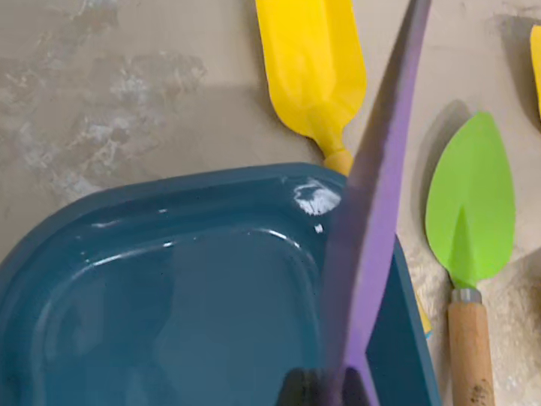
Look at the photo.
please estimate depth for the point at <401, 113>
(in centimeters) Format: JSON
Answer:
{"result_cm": 8.4}
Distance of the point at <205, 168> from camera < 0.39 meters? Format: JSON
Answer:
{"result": true}
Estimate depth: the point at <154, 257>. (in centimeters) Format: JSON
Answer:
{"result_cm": 25.3}
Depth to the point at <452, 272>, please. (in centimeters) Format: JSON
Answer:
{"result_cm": 31.1}
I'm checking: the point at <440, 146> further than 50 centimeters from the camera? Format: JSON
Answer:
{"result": false}
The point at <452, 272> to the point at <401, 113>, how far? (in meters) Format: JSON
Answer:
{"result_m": 0.251}
